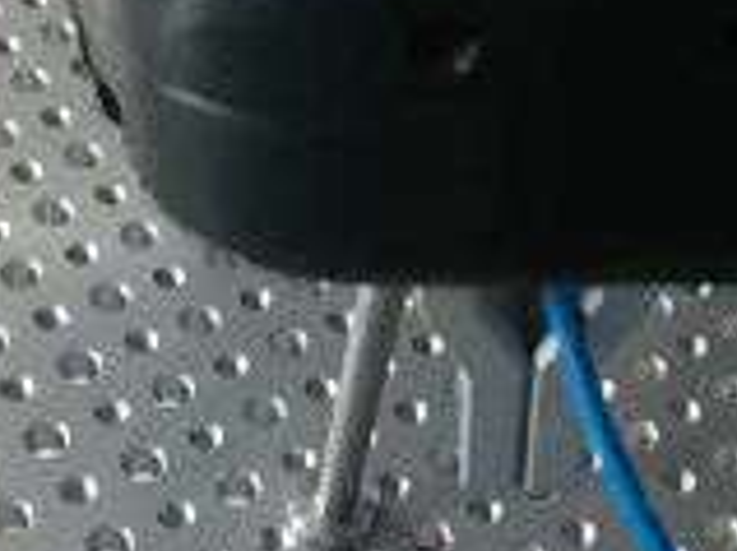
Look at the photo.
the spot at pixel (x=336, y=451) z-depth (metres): 0.260
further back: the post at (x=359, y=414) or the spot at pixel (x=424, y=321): spot at pixel (x=424, y=321)
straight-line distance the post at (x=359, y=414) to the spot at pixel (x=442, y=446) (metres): 0.052
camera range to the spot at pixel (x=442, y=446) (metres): 0.298
